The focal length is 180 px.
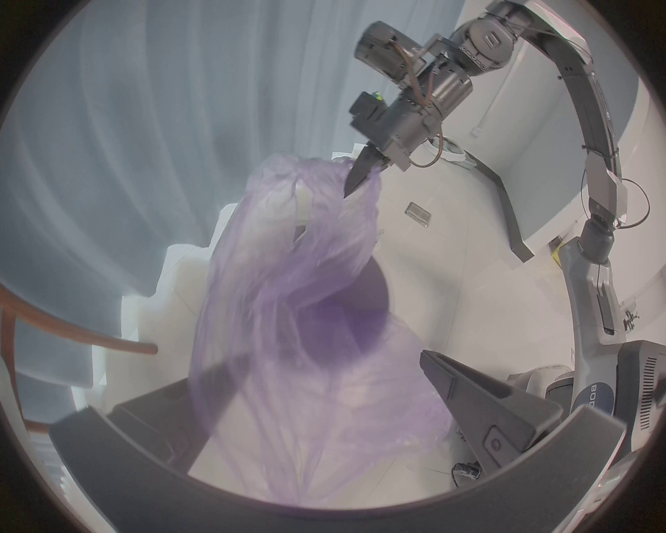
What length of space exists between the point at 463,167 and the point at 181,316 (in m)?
1.96

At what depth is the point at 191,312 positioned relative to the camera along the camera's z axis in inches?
14.77

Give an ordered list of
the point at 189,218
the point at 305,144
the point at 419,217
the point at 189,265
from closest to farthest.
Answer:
the point at 189,218 < the point at 189,265 < the point at 305,144 < the point at 419,217

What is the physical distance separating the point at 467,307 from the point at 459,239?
1.083 feet

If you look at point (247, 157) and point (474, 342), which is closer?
point (247, 157)

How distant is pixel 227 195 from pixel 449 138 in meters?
1.81

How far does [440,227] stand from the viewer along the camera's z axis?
72.4 centimetres

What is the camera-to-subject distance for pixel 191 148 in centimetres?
28.9

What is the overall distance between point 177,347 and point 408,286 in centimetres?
66.6

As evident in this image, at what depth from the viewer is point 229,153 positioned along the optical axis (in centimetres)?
37.7

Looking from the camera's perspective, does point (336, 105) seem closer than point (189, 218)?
No

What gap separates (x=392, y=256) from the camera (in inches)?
23.32

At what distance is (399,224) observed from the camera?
2.226 ft

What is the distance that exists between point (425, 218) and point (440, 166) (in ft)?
2.32

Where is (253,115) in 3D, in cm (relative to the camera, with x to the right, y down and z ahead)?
(-18.1, -34.4, 31.2)

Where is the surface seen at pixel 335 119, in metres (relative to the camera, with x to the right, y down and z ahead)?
(0.010, -0.550, 0.555)

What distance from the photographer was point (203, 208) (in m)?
0.39

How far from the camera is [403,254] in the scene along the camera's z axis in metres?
0.60

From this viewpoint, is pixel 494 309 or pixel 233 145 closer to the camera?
pixel 233 145

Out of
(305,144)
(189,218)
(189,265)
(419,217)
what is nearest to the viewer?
(189,218)

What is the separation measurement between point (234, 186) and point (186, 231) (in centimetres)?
19.3

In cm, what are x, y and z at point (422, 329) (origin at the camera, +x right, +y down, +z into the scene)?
(26.4, 18.2, 48.0)

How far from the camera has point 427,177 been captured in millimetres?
928
